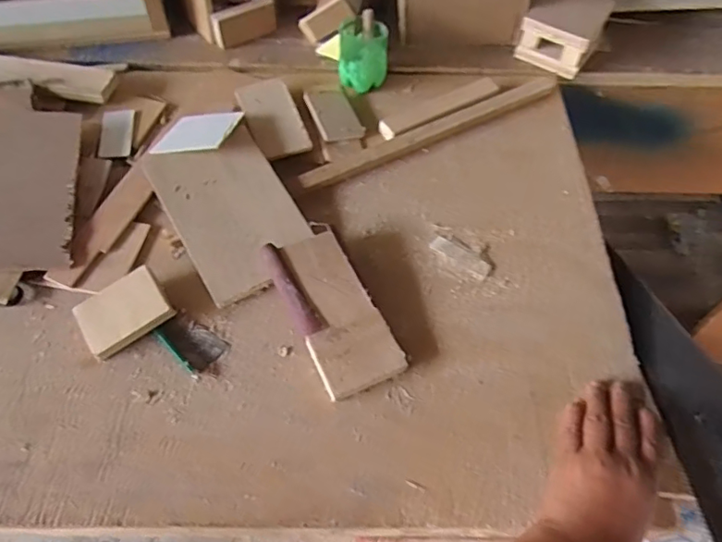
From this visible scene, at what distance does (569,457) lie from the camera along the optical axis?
416 mm

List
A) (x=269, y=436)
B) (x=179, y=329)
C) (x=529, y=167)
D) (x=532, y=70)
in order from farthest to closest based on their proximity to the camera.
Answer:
1. (x=532, y=70)
2. (x=529, y=167)
3. (x=179, y=329)
4. (x=269, y=436)

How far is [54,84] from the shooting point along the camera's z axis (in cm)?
62.2

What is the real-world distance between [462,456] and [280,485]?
14.6 cm

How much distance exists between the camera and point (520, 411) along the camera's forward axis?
46.5cm

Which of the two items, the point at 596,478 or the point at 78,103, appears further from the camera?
the point at 78,103

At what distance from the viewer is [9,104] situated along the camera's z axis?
23.42 inches

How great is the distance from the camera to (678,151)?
792mm

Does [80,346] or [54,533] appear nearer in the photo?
[54,533]

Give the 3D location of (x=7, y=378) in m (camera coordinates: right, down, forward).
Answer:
(-0.299, 0.091, 0.466)

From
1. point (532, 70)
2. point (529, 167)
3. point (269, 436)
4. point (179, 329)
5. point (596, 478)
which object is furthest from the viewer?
point (532, 70)

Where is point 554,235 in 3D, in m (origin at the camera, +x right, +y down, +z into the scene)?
(0.197, -0.036, 0.562)

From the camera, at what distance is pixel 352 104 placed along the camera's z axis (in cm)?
64.7

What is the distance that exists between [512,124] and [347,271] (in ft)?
0.955

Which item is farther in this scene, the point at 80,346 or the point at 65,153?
the point at 65,153

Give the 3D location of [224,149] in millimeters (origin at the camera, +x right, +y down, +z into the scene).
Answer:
(-139, -123, 559)

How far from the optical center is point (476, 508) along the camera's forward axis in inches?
16.64

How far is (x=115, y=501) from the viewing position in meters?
0.417

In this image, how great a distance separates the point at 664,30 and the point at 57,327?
807 millimetres

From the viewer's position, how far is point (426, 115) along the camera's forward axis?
0.637m

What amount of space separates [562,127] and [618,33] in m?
0.198

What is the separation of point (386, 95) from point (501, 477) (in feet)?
1.454

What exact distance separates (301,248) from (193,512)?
238 mm
